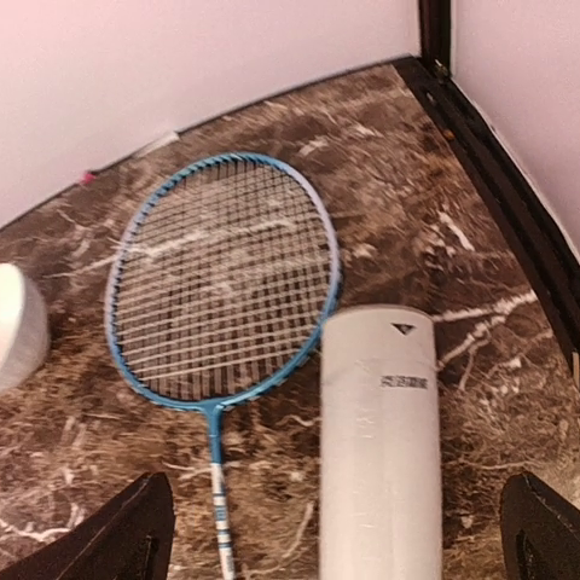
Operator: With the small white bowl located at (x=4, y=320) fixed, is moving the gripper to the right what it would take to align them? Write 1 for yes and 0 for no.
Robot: 0
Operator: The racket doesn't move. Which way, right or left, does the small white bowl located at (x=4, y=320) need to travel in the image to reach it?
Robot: right
